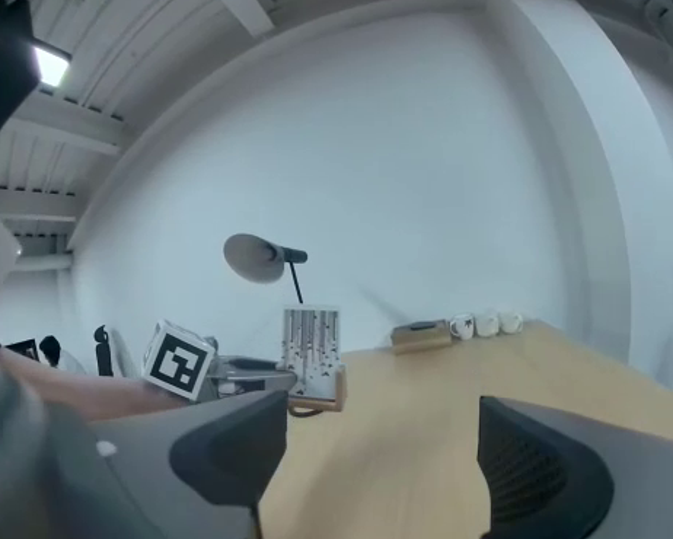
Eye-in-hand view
Operator: Please determine how far apart the surface at (220, 318) and the surface at (209, 203) are. (in centimetres) Answer in JSON.
Robot: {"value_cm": 66.9}
Operator: Please determine how far apart the surface at (292, 241) and the stand at (340, 391) are. (in centimetres) Answer in JSON.
Robot: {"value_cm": 85.1}
Operator: Please determine how far apart the surface at (248, 278) and the surface at (195, 340) are. (in centimetres) Answer in JSON.
Robot: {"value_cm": 34.7}
Operator: Please determine how far apart the surface at (290, 380) and the surface at (361, 201) are. (in centimetres) Answer in JSON.
Robot: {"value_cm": 80.7}
Operator: The stand at (340, 391) is how far from the camera? (in centimetres) Answer in JSON.
Robot: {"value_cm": 29.2}
Operator: So how far away from us is the surface at (220, 318) in this picture? (in centimetres) Answer in JSON.
Robot: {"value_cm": 123.2}
Operator: The surface at (292, 241) — depth? (in centimetres) Answer in JSON.
Robot: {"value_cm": 105.6}
